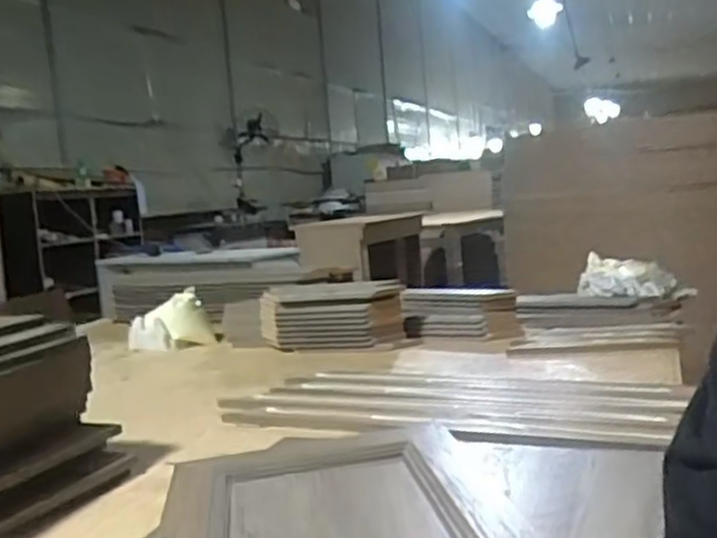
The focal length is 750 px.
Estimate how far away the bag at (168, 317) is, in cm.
124.8
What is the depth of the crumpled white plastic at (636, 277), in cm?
134.0
